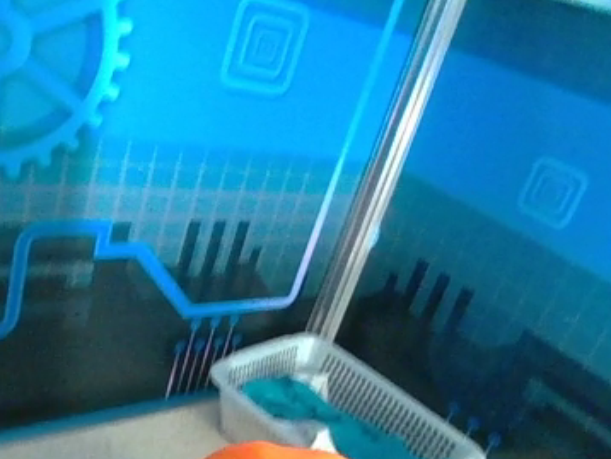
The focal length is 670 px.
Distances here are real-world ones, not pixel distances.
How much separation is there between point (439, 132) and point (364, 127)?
11.0cm

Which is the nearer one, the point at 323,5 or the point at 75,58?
the point at 75,58

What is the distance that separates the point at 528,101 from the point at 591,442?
0.448 m

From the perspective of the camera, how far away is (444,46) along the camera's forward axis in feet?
3.288

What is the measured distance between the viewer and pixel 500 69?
943mm

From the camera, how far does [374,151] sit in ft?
3.478

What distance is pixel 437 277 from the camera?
101.3 centimetres

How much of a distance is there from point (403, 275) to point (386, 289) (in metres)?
0.042

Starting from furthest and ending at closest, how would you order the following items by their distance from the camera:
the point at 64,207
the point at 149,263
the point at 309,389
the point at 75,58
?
the point at 309,389 → the point at 149,263 → the point at 64,207 → the point at 75,58

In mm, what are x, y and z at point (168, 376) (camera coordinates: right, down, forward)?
(-210, 224, 993)

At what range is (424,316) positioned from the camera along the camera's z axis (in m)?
1.031

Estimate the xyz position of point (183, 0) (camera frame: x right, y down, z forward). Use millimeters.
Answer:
(-135, -251, 741)

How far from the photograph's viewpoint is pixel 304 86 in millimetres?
911

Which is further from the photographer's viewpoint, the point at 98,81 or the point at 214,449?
the point at 214,449

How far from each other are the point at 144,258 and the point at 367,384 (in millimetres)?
415

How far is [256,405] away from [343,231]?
324mm

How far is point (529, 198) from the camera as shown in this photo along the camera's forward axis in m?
0.911

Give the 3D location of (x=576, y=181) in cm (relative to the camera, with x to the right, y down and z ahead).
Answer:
(33.9, -5.9, 86.8)

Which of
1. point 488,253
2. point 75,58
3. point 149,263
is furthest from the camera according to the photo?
point 488,253

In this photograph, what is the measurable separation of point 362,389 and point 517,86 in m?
0.500

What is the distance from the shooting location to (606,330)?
838 millimetres

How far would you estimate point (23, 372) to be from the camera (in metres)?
0.811

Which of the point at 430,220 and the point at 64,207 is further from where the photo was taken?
the point at 430,220
